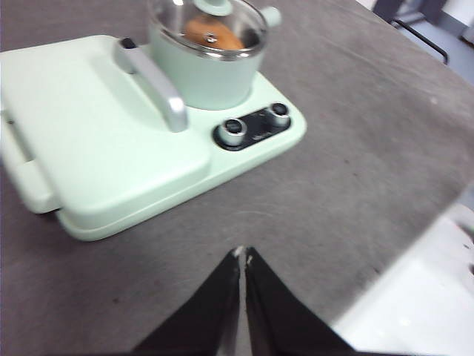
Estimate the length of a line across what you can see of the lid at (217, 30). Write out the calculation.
Physical size ≈ 14.5 cm
Edges: (158, 30), (266, 30)
Size in pixels = 266 - 158 = 108 px
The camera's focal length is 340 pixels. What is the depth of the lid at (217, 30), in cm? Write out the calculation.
Depth = focal length * physical size / size in pixels = 340 * 14.5 / 108 = 45.6 cm
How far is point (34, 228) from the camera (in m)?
0.371
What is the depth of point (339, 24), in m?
0.843
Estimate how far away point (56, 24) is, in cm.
58.3
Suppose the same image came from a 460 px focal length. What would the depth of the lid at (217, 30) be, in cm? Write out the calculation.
Depth = focal length * physical size / size in pixels = 460 * 14.5 / 108 = 61.8 cm
